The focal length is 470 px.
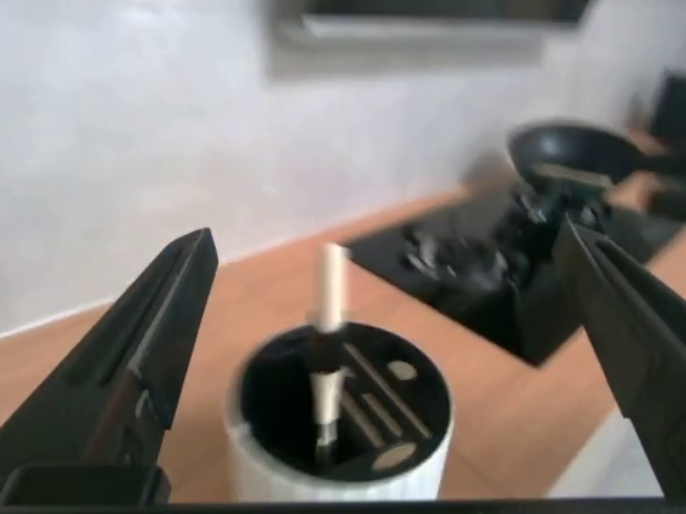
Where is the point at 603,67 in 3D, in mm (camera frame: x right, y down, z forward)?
(809, -588, 1418)

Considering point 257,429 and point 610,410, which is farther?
point 610,410

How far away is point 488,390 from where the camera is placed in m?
0.558

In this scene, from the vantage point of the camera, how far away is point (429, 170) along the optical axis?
1.103 metres

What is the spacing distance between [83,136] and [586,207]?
2.918 feet

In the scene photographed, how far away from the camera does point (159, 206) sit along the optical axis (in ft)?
2.239

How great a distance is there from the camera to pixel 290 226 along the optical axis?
877 millimetres

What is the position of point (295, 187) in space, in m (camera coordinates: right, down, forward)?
(-0.087, -0.125, 0.846)

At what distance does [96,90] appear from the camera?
56.4cm

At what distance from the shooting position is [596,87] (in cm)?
144.4

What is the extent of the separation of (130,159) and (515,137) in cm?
79.3

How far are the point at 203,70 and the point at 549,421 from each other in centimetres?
62.9

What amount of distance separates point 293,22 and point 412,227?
43.4 centimetres

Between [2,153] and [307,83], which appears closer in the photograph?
[2,153]

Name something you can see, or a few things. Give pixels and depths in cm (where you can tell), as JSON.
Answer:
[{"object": "utensil", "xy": [325, 291]}, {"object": "holder", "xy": [342, 420], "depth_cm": 26.6}, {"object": "dark pan", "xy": [569, 143], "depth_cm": 106.7}]

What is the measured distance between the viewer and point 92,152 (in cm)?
58.9

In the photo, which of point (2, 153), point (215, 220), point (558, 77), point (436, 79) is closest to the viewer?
point (2, 153)

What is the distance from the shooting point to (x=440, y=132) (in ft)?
3.491
